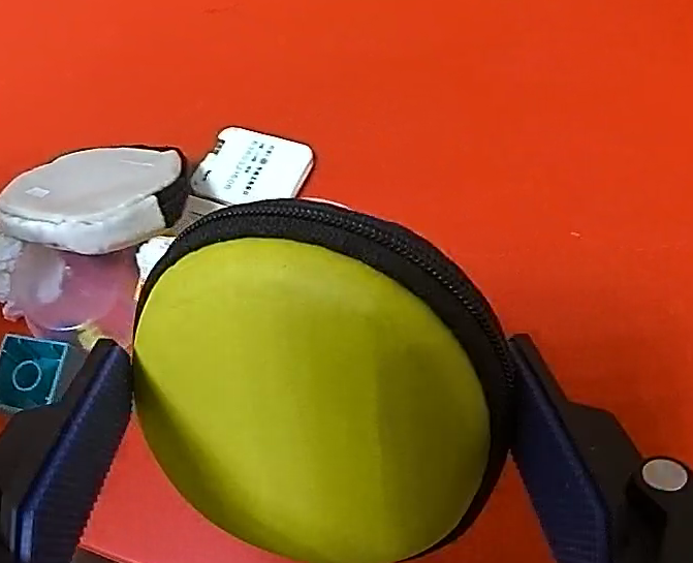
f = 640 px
From where the picture was taken, the point at column 622, row 475 is about 3 inches away.
Looking at the point at column 335, row 508 and the point at column 428, row 51, the camera sits closer to the point at column 335, row 508.
Comparing how far the point at column 403, row 124 and the point at column 636, row 514 are from the camera, the nearer is the point at column 636, row 514.
The point at column 428, row 51 and the point at column 403, row 124 are 2 inches apart.
The image puts the point at column 439, row 126 at a depth of 11 inches.
